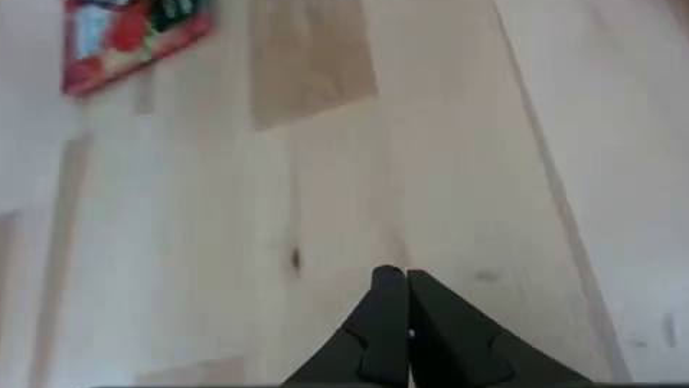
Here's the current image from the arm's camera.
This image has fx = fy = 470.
How far does the spot at x=342, y=46 lie from the point of view of this shot? 16.7 cm
Which of these is closer to the viewer: the spot at x=165, y=371 or the spot at x=97, y=127? The spot at x=165, y=371
Tell me whether the spot at x=549, y=312 is closer to the camera than the spot at x=375, y=18. Yep
